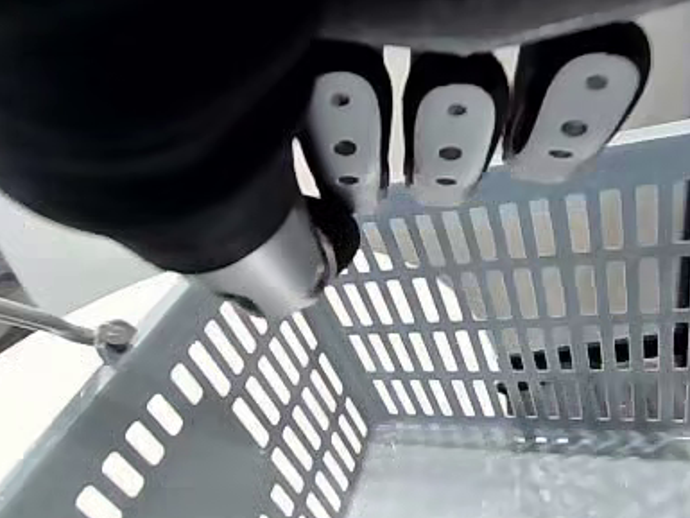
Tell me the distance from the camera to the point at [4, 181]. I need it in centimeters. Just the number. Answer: 6.3
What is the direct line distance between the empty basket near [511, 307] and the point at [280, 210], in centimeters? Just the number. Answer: 23.1
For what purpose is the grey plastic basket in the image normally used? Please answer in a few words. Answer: Holding or carrying items
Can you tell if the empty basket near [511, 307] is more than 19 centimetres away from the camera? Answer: Yes.
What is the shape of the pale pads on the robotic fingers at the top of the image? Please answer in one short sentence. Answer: The pads are elongated with rounded ends.
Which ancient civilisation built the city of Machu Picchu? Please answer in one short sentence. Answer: Machu Picchu was built by the Inca civilisation.
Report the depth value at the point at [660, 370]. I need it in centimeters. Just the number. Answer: 28.9
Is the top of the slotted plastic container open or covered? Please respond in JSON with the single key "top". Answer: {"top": "open"}
